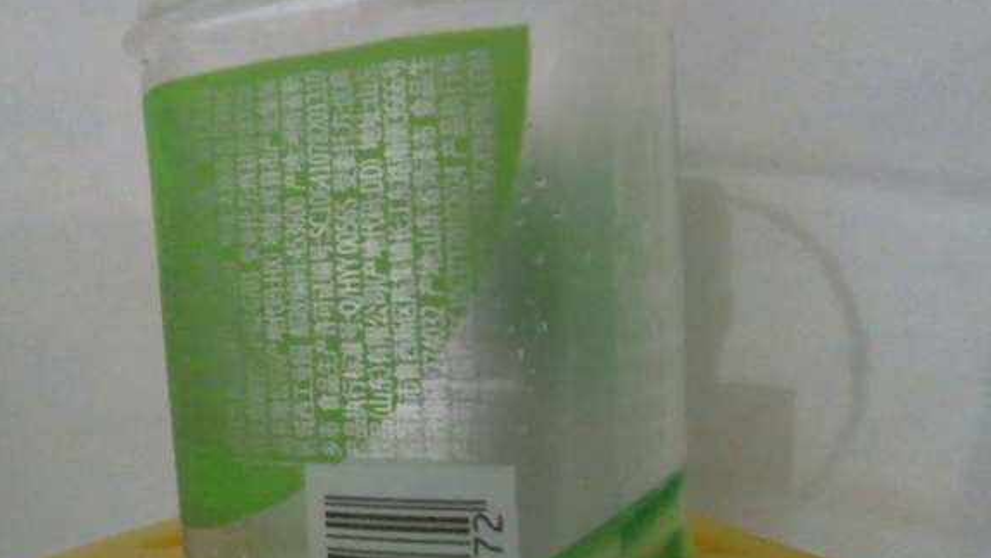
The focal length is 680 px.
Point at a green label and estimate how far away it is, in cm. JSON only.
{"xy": [332, 185], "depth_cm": 5.6}
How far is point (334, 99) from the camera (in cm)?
5.6
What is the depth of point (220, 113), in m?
0.059
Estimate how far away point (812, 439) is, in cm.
9.9
